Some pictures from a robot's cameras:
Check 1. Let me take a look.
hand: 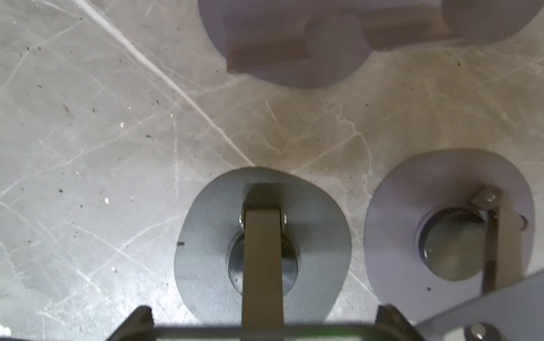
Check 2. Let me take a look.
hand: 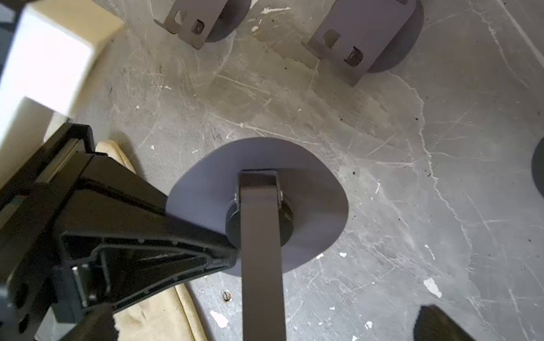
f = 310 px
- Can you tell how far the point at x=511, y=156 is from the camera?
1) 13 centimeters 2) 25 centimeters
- 2)
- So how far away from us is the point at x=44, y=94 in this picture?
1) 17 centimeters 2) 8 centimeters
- 2)
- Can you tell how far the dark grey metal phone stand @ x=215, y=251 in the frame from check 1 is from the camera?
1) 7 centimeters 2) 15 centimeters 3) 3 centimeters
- 2)
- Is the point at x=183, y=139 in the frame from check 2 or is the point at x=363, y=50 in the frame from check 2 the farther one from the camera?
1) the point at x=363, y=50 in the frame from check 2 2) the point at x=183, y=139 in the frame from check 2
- 2)
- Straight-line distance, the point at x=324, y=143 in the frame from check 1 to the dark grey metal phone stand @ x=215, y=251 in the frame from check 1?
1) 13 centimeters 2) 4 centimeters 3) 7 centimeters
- 3)
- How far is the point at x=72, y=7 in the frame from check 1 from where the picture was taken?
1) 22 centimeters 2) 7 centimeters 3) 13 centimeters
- 3)
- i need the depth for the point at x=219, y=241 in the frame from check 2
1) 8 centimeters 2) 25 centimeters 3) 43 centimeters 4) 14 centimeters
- 4)
